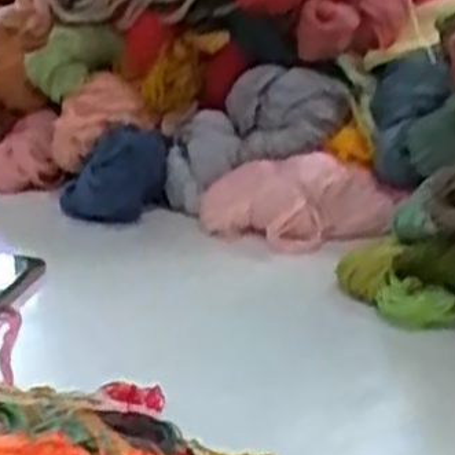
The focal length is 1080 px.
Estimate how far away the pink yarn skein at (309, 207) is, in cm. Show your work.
Endpoints: (199, 222), (392, 193)
Actual size: about 17.4 cm
Apparent size = sqrt((392 - 199)^2 + (222 - 193)^2) = 195 px
Distance = focal length * actual size / apparent size = 1080 * 17.4 / 195 = 96.4 cm
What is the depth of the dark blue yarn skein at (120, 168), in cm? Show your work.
Endpoints: (59, 196), (165, 195)
Actual size: about 10.0 cm
Apparent size = sqrt((165 - 59)^2 + (196 - 195)^2) = 106 px
Distance = focal length * actual size / apparent size = 1080 * 10.0 / 106 = 101.9 cm
